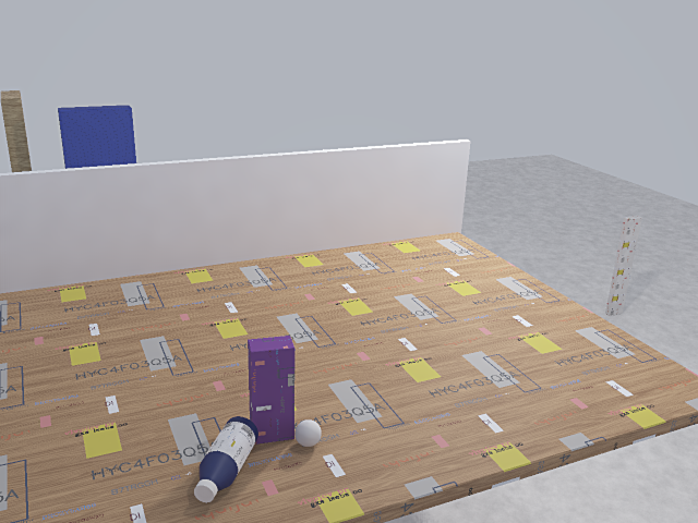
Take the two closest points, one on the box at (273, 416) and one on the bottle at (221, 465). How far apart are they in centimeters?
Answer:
0.6
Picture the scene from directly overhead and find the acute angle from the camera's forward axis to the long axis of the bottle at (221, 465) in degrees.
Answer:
12
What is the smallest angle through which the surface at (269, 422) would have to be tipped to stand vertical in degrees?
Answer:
0
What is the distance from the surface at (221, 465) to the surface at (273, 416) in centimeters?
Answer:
13.7
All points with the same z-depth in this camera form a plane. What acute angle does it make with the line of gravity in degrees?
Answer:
23
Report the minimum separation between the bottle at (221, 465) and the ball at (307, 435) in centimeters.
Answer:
5.9
